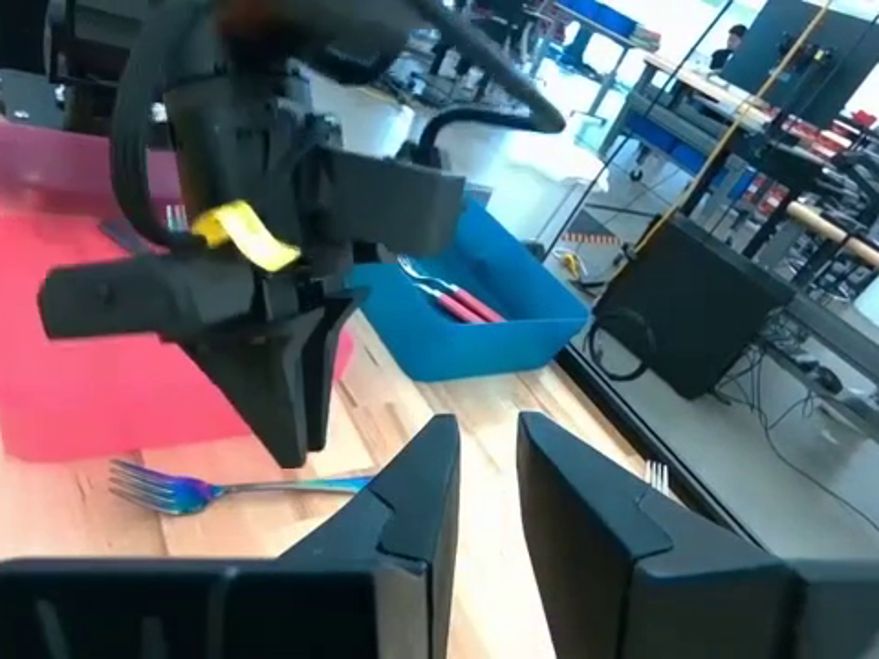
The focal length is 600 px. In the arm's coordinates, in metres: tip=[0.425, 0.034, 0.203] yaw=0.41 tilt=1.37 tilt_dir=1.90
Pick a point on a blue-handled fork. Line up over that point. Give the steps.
Blue-handled fork: at (231, 489)
Where the gripper would land: below the picture
Error right in the picture ≈ -0.051 m
Error up in the picture ≈ 0.145 m
Picture right, in the arm's axes = (cos(yaw), sin(yaw)) = (cos(0.41), sin(0.41)) = (0.917, 0.399)
Picture up, in the arm's axes = (-sin(yaw), cos(yaw)) = (-0.399, 0.917)
Move = error right × picture right + error up × picture up = -0.051 × (0.917, 0.399) + 0.145 × (-0.399, 0.917) = (-0.105, 0.113) m
Goal = tip + move = (0.425, 0.034) + (-0.105, 0.113) = (0.320, 0.147) m
Distance to move = √((-0.105)² + 0.113²) = 0.154 m
Lined up already (within 0.02 m)? 0.154 ≥ 0.02, so no
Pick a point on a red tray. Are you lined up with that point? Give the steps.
Red tray: at (57, 394)
Where the gripper would land: below the picture
Error right in the picture ≈ -0.137 m
Error up in the picture ≈ 0.129 m
Picture right, in the arm's axes = (cos(yaw), sin(yaw)) = (cos(0.41), sin(0.41)) = (0.917, 0.399)
Picture up, in the arm's axes = (-sin(yaw), cos(yaw)) = (-0.399, 0.917)
Move = error right × picture right + error up × picture up = -0.137 × (0.917, 0.399) + 0.129 × (-0.399, 0.917) = (-0.177, 0.064) m
Goal = tip + move = (0.425, 0.034) + (-0.177, 0.064) = (0.248, 0.098) m
Distance to move = √((-0.177)² + 0.064²) = 0.188 m
Lined up (within 0.02 m)? 0.188 ≥ 0.02, so no
